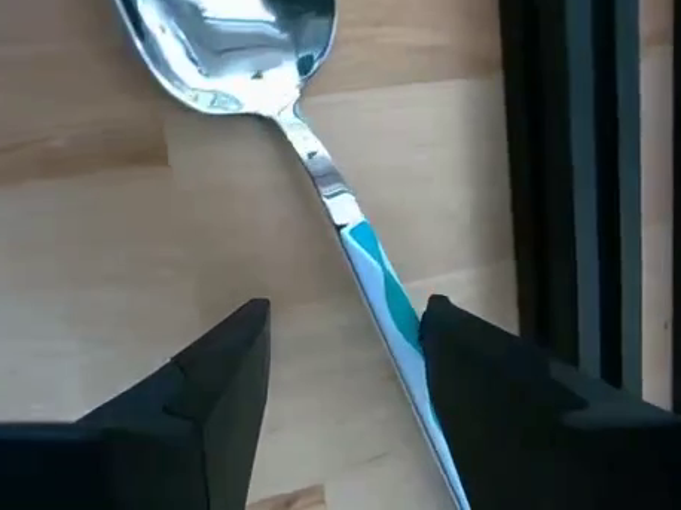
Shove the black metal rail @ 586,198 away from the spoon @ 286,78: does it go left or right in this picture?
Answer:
right
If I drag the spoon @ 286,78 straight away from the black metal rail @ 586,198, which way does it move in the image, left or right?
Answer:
left
